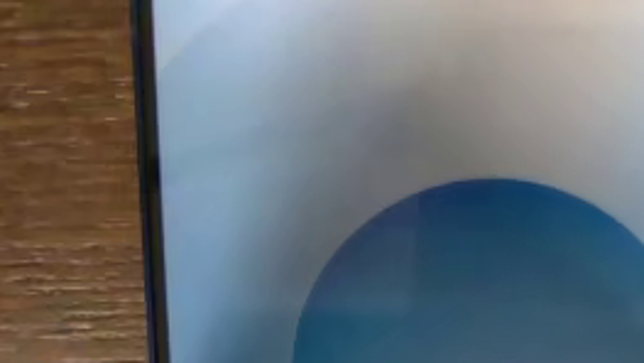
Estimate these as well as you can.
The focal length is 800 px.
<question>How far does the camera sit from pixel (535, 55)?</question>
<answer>2.8 inches</answer>
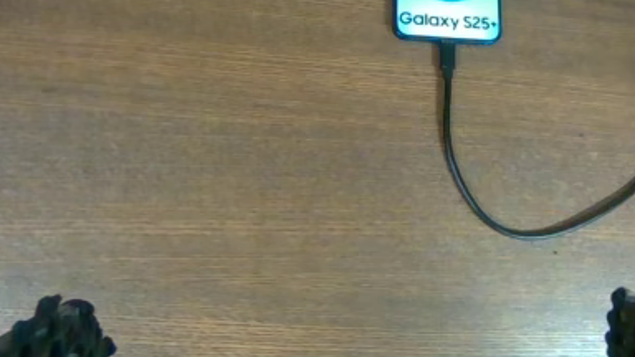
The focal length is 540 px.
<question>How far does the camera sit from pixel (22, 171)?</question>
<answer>13.1 inches</answer>
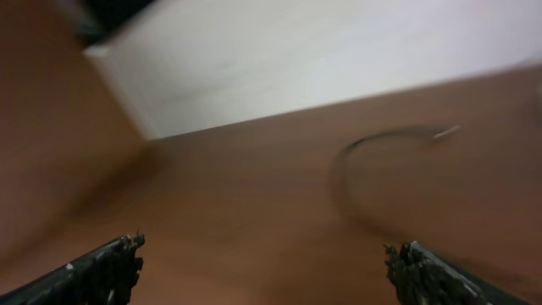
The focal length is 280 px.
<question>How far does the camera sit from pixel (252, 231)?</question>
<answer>15.3 inches</answer>
